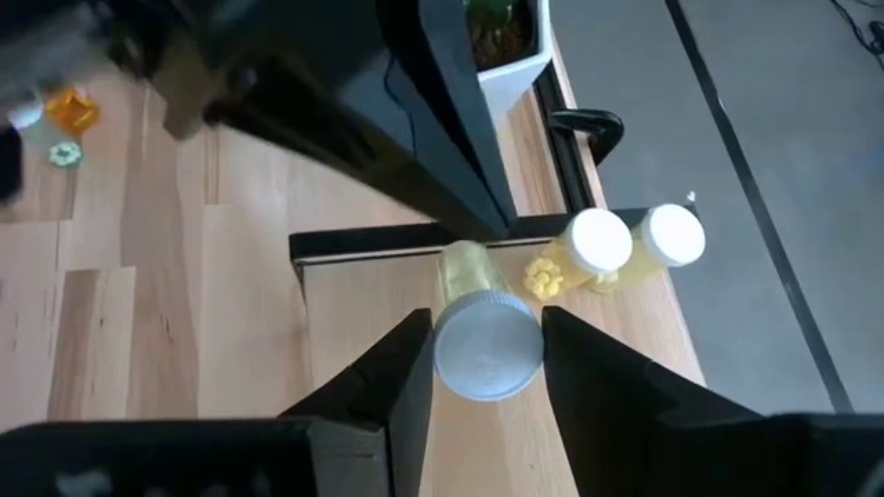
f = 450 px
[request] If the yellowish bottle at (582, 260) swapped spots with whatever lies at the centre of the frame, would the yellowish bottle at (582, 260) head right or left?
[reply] left
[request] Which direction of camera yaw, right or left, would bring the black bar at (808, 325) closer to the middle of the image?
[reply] right
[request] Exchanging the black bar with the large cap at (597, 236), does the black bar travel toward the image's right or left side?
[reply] left
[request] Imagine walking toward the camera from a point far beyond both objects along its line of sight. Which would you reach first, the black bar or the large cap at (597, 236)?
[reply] the black bar
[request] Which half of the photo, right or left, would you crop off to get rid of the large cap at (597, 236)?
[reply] right
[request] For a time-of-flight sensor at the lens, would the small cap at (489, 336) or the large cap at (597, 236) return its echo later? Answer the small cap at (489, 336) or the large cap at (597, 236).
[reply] the large cap
